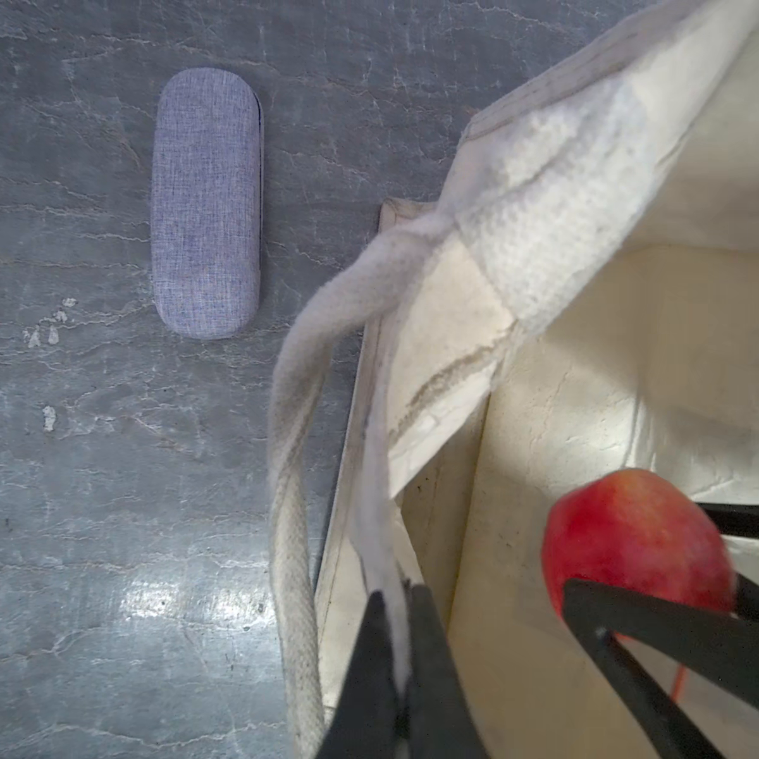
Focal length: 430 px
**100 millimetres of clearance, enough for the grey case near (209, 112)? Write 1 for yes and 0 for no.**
1

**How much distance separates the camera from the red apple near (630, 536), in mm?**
141 millimetres.

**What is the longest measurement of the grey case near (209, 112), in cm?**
15.8 centimetres.

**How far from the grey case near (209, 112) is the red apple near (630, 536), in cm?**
30.3 centimetres.

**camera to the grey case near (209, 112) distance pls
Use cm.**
26.2 centimetres.

